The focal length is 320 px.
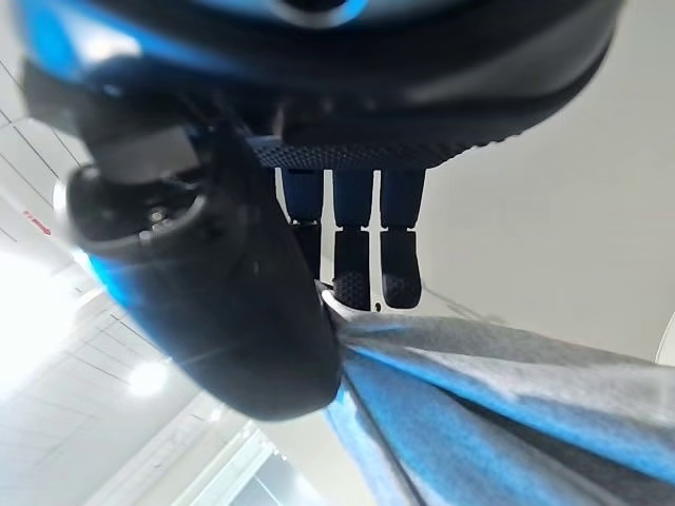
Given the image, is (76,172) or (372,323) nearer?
(76,172)

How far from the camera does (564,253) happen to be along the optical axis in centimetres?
57.3

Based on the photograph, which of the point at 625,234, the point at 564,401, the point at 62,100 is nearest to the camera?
the point at 62,100

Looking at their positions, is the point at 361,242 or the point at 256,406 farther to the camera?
the point at 361,242

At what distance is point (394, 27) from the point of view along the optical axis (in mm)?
46

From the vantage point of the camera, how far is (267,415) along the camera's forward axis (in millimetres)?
81

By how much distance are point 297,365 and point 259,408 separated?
15 millimetres

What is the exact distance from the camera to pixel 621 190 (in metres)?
0.476

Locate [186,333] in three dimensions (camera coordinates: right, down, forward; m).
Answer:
(-0.031, 0.015, 0.067)

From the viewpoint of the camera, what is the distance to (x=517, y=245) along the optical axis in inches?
24.36

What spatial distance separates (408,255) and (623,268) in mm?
584

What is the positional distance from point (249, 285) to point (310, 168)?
0.115 feet

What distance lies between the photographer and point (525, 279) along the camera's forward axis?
64.4 cm

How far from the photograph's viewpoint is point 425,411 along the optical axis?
78 mm

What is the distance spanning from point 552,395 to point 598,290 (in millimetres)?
655

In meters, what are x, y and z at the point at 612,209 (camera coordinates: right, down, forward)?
(0.430, -0.085, 0.497)

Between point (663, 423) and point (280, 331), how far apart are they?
0.259ft

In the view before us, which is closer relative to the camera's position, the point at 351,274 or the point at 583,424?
the point at 583,424

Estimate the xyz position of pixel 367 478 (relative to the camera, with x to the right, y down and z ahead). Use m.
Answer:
(0.008, 0.056, 0.083)

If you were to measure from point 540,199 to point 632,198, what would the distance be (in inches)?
4.72

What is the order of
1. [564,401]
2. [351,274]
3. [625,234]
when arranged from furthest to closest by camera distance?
[625,234] → [351,274] → [564,401]

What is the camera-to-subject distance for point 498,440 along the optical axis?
0.070 meters

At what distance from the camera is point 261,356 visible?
0.073 m
